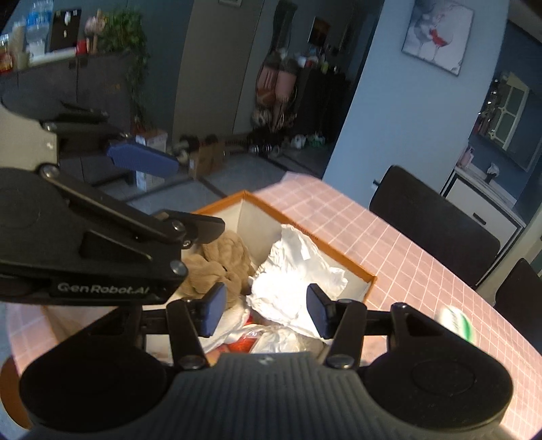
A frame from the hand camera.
**Question:** Need to know the nearer one: the spot at pixel 215,262 or the grey floor at 258,169.
**Answer:** The spot at pixel 215,262

**Question:** whether the spot at pixel 302,78 is farther from the viewer than the spot at pixel 197,195
Yes or no?
**Answer:** Yes

**Question:** The spot at pixel 325,43 vs the spot at pixel 399,61: how much deeper into the scene is the first? No need to be exact.
**Answer:** Approx. 1.4 metres

**Question:** How much farther from the camera is the spot at pixel 148,33 than the spot at pixel 110,235? No need to be exact.
**Answer:** Approx. 1.2 metres

**Question:** Please give distance of the grey floor at 258,169 from the spot at pixel 325,43. No need to be exact.
**Answer:** Approx. 2.2 metres

**Question:** Estimate, in the real 3D scene, the distance from the spot at pixel 399,61 to the spot at pixel 110,235. No need to be exact.
**Answer:** Approx. 2.0 metres

